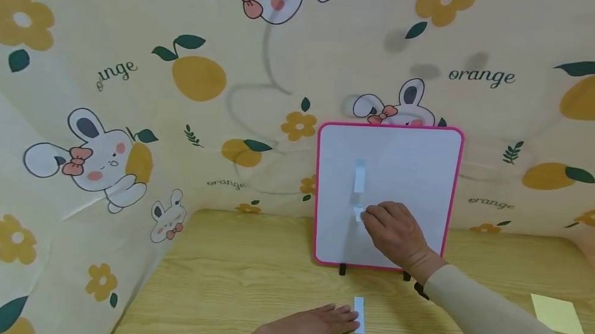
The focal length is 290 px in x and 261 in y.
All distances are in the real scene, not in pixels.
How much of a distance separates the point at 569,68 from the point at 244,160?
58.2 centimetres

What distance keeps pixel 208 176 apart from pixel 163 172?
0.092 m

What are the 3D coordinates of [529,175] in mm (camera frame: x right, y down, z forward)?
(462, 19, 534)

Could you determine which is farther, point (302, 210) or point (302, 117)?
point (302, 210)

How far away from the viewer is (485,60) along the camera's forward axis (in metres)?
0.419

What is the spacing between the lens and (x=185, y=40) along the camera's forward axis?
43.7 cm

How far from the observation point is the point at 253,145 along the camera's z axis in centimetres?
61.5

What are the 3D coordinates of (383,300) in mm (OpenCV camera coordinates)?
(178, 307, 568)

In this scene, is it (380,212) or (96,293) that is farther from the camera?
(96,293)

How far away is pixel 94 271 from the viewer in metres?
0.530

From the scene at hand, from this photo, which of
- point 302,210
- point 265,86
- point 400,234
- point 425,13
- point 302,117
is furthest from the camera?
point 302,210

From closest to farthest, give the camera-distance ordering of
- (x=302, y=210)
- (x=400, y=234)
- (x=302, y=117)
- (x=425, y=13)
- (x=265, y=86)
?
(x=425, y=13) → (x=400, y=234) → (x=265, y=86) → (x=302, y=117) → (x=302, y=210)

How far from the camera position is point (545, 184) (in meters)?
0.537

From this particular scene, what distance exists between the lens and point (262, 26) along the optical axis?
432mm

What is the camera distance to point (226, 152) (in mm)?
634

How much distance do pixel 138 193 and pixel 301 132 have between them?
351 mm

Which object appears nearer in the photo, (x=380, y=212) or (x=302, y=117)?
(x=380, y=212)

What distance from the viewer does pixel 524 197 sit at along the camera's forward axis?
58.5 centimetres

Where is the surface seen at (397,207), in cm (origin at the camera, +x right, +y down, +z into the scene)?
(17.1, 7.6, 47.5)

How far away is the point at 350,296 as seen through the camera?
0.581 m

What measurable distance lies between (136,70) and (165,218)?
381mm

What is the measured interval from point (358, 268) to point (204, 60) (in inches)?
21.14

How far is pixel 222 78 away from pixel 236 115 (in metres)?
0.085
